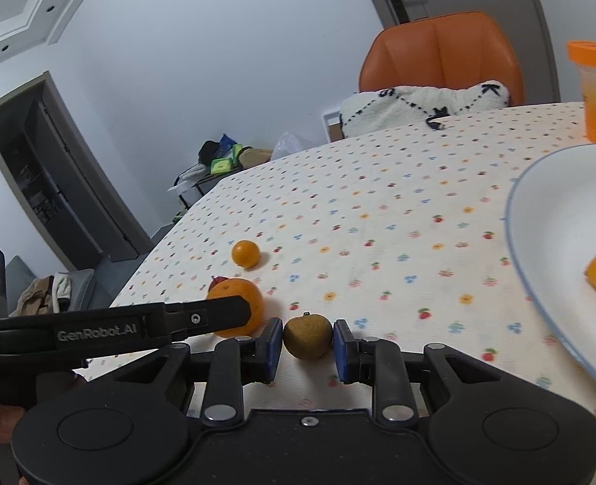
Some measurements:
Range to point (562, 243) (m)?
0.131 m

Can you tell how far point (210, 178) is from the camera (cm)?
192.7 cm

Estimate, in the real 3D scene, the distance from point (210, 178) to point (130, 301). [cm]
170.8 cm

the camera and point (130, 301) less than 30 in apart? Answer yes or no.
yes

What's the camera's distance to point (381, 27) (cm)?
121.9 cm

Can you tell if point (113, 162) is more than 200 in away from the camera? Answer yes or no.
no

